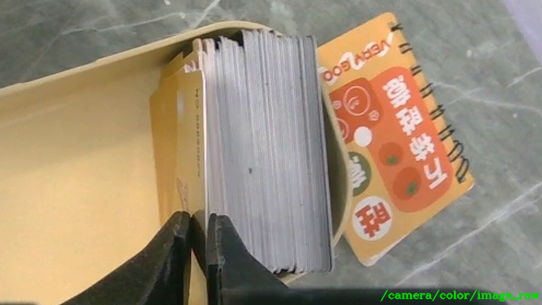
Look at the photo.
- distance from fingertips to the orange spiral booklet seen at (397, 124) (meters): 0.138
